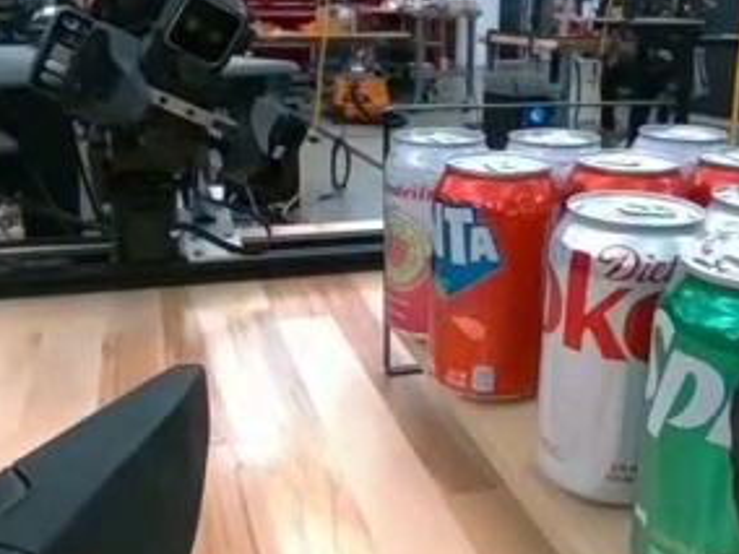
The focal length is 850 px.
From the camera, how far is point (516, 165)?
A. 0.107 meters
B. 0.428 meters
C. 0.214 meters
B
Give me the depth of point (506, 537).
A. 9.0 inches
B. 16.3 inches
B
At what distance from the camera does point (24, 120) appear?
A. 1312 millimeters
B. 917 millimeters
A
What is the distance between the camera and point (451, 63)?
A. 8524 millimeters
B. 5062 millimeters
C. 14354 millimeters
B
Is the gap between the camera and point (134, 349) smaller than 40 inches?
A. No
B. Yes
B
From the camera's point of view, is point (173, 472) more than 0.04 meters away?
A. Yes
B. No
A
